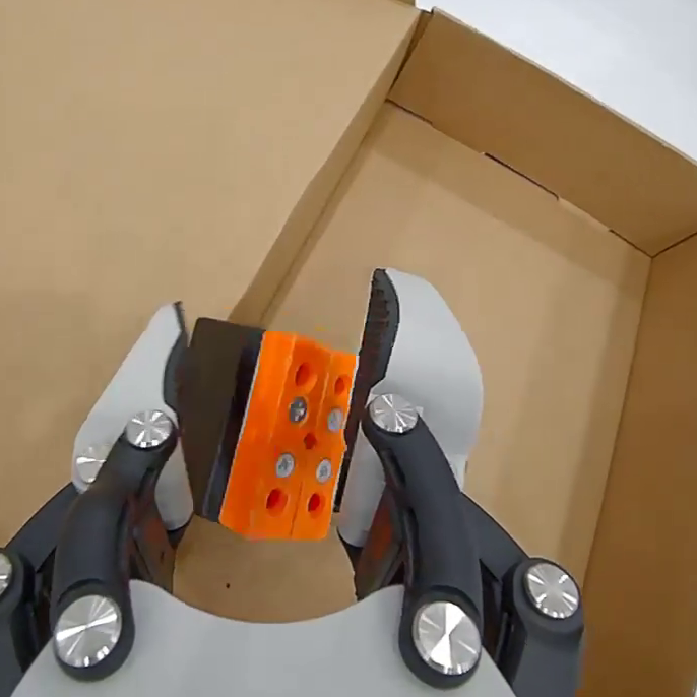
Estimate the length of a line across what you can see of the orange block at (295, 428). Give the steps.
Real size ≈ 5.4 cm
Edge pixels: (269, 539), (316, 342)
Size in pixels = √((316 − 269)² + (539 − 342)²) = 203 px
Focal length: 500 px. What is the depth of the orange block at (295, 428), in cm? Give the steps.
Distance from the camera = focal length × real size ÷ size in pixels = 500 × 5.4 ÷ 203 = 13.3 cm
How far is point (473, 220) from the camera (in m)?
0.291
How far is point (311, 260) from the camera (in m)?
0.261
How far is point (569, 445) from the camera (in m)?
0.255
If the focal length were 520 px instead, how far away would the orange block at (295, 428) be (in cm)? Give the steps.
Distance from the camera = focal length × real size ÷ size in pixels = 520 × 5.4 ÷ 203 = 13.8 cm
